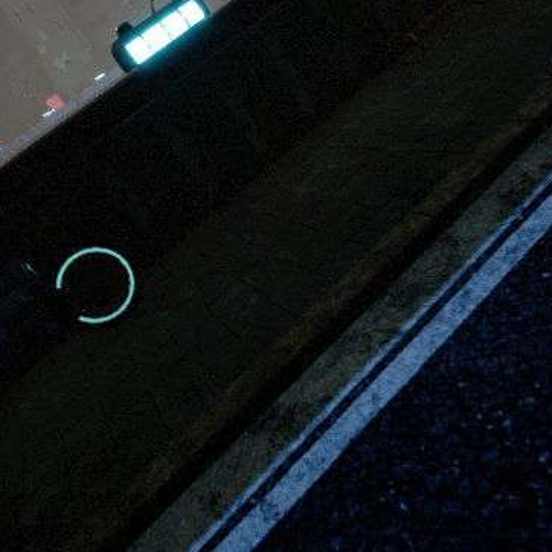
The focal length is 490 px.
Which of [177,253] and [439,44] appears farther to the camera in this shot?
[439,44]

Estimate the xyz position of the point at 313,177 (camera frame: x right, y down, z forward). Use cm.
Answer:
(42, -116, 560)

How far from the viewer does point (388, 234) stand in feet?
13.0

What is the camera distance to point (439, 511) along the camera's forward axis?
7.47 ft

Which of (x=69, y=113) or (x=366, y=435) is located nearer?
(x=366, y=435)

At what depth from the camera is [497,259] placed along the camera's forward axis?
3151 millimetres

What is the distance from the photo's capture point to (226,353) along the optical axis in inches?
157

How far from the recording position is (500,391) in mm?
2521

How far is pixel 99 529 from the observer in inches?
129

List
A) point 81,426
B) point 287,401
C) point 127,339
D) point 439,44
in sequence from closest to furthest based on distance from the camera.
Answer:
point 287,401 < point 81,426 < point 127,339 < point 439,44

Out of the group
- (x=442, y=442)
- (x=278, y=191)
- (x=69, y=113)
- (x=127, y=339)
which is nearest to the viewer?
(x=442, y=442)

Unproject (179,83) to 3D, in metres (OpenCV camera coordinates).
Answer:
(-1.20, -2.39, 5.73)

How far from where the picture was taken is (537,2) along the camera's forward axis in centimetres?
588

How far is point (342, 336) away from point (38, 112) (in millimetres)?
55891

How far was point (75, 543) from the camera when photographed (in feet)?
10.8

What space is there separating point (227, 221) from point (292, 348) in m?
2.79

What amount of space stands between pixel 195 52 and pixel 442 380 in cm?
499

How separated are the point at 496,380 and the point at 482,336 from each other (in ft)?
0.99

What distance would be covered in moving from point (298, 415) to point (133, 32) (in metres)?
4.80

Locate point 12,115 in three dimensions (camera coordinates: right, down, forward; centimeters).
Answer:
(-2865, -1754, 5006)

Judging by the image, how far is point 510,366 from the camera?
2588 mm

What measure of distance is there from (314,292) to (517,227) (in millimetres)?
1512

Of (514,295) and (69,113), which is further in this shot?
(69,113)
